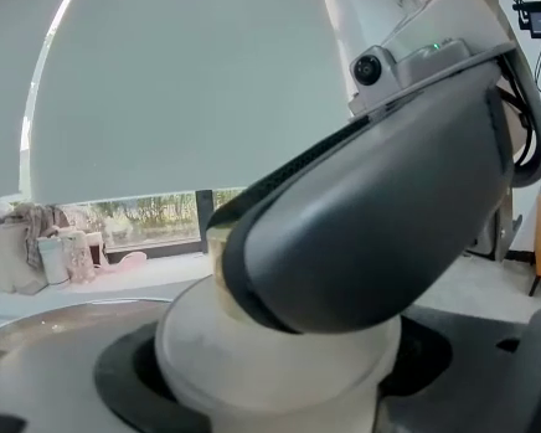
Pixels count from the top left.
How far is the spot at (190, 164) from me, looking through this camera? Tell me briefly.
29.8 inches.
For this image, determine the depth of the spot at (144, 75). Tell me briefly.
Looks like 24.6 inches.
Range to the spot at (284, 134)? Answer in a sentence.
I'd say 35.6 inches.
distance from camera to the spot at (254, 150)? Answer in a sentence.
It's 33.7 inches away.
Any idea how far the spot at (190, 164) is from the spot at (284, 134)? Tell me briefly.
Roughly 19.1 inches in a straight line.
